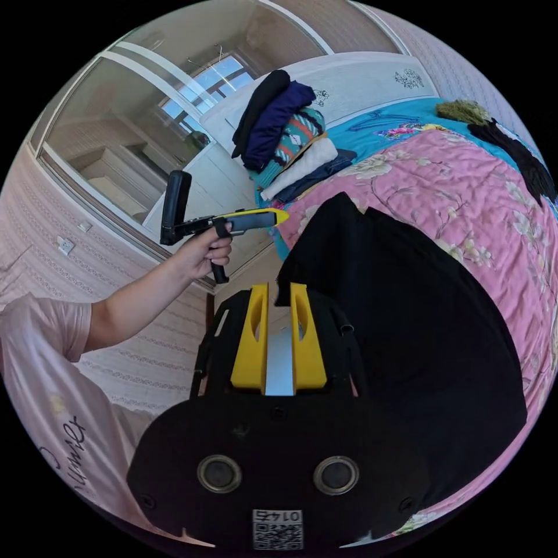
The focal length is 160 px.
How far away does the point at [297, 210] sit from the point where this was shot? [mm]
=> Maybe 543 mm.
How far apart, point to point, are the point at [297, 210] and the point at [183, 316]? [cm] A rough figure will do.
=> Close to 139 cm.
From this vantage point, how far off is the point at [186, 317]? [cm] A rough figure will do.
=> 138 cm, roughly.
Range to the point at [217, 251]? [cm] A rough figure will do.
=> The camera is 26 cm from the point at [217, 251].
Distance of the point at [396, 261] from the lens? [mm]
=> Close to 249 mm.
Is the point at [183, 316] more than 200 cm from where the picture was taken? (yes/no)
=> No
